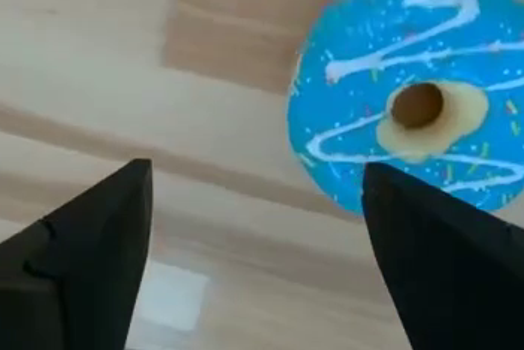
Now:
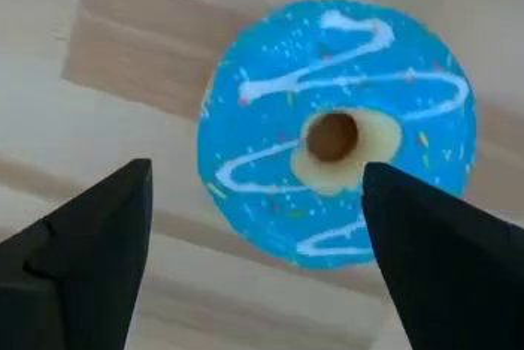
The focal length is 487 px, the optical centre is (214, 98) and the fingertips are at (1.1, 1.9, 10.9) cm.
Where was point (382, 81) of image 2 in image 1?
[468, 54]
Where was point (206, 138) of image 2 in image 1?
[296, 115]
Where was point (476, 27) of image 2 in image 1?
out of view
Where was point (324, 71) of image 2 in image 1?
[409, 47]
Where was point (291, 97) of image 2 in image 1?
[376, 74]
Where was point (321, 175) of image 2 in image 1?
[407, 143]
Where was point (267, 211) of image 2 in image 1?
[355, 178]
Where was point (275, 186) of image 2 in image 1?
[362, 156]
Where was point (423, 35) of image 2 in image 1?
[511, 4]
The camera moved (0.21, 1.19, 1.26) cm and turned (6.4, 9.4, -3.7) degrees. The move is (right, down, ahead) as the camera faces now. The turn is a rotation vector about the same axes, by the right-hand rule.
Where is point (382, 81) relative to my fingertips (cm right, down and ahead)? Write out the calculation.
Same point in image 1: (468, 54)
Lens distortion: small
With the camera's turn undone = (468, 54) rotated by (-6.4, -9.4, 3.7) degrees = (374, 123)
Disparity in y = 123 - 81 = 42 px
Pixels from centre = 123 - 98 = 25 px
Depth = (focal length * move down - pixels from centre * move ahead) / disparity = (487 * 1.19 - 25 * 1.26) / 42 = (579.53 - 31.5) / 42 = 548.03 / 42 = 13.0 cm
Right of the camera = (x - centre x) * depth / focal length = (382 - 214) * 13.0 / 487 = 4.5 cm
Down from the camera = (y - centre y) * depth / focal length = (81 - 98) * 13.0 / 487 = -0.5 cm
Offset = (right, down, depth) - fingertips = (4.5, -0.5, 13.0) - (1.1, 1.9, 10.9) = (3.4, -2.4, 2.1) cm
Would the fingertips close on that exact spot? no
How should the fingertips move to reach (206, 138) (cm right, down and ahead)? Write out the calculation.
Same point in image 1: (296, 115)
Lens distortion: small
With the camera's turn undone = (296, 115) rotated by (-6.4, -9.4, 3.7) degrees = (213, 172)
Disparity in y = 172 - 138 = 34 px
Pixels from centre = 172 - 98 = 74 px
Depth = (focal length * move down - pixels from centre * move ahead) / disparity = (487 * 1.19 - 74 * 1.26) / 34 = (579.53 - 93.24) / 34 = 486.29 / 34 = 14.3 cm
Right of the camera = (x - centre x) * depth / focal length = (206 - 214) * 14.3 / 487 = -0.2 cm
Down from the camera = (y - centre y) * depth / focal length = (138 - 98) * 14.3 / 487 = 1.2 cm
Offset = (right, down, depth) - fingertips = (-0.2, 1.2, 14.3) - (1.1, 1.9, 10.9) = (-1.3, -0.7, 3.4) cm
Would the fingertips close on that exact spot? no
